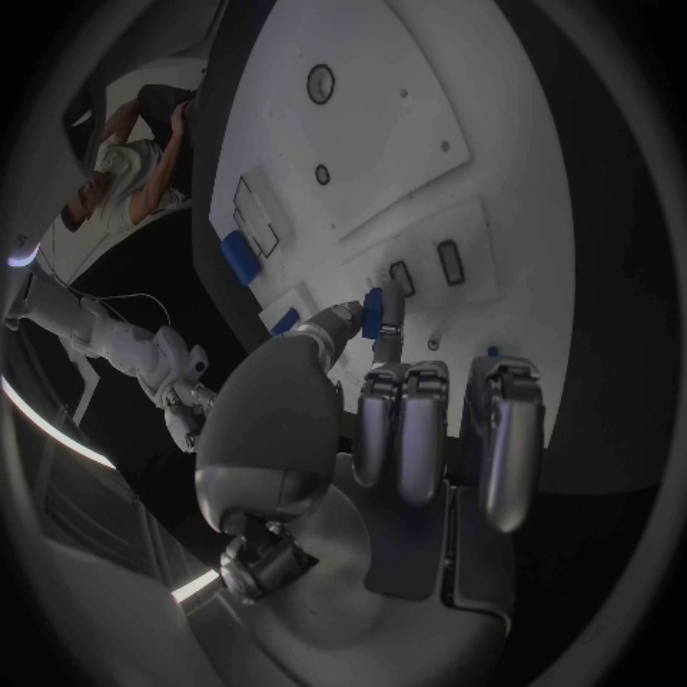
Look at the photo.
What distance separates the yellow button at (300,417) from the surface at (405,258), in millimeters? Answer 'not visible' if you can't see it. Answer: not visible
